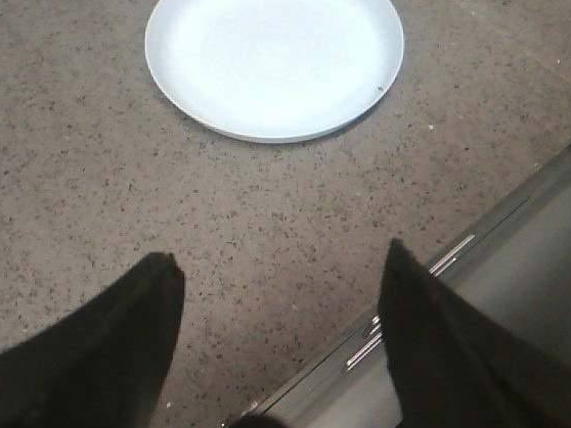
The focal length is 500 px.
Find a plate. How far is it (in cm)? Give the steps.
Pixel: (273, 46)
Edges: (145, 47), (403, 47)
Apparent span = 403 − 145 = 258 px
Actual span ≈ 18.3 cm
Distance from the camera = focal length × actual span / apparent span = 500 × 18.3 / 258 = 35.5 cm
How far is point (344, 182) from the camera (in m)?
0.322
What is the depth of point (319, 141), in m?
0.337
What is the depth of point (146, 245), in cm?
30.0
